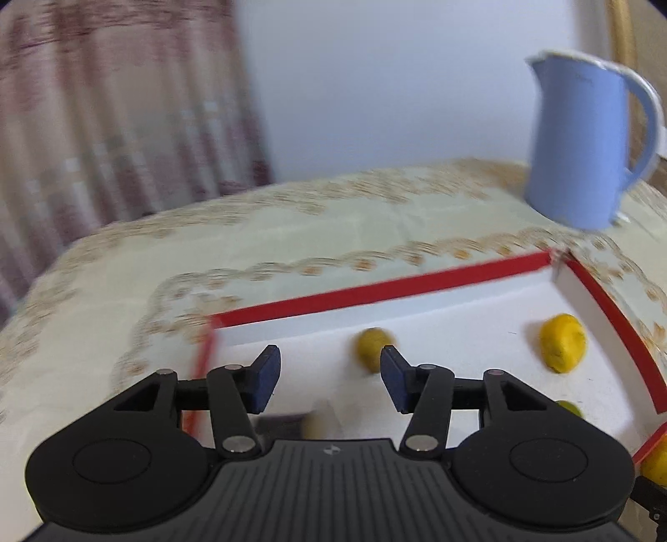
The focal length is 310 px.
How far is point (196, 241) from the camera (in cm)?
40.5
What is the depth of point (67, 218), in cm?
58.8
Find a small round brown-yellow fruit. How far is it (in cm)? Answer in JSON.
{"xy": [369, 343], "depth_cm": 19.9}
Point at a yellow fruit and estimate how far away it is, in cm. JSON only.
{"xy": [561, 334], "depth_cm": 17.3}
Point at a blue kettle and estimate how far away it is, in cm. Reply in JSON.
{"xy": [580, 174], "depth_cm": 28.1}
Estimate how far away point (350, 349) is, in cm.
22.8
